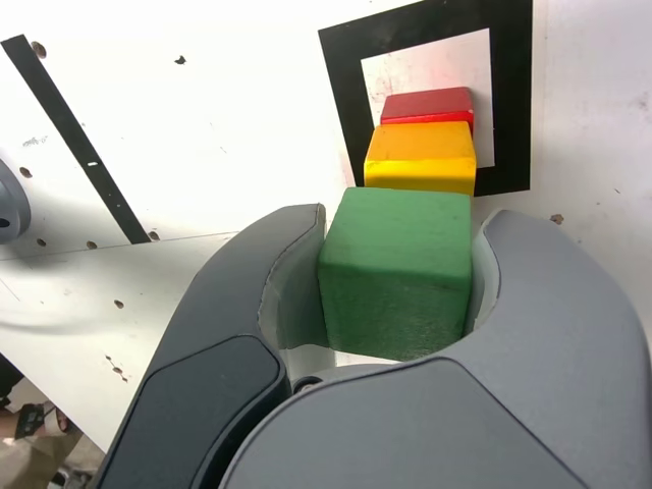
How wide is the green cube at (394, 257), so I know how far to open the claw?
about 3.9 centimeters
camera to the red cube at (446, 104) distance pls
about 18.1 centimeters
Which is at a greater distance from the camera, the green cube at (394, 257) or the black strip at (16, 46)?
the black strip
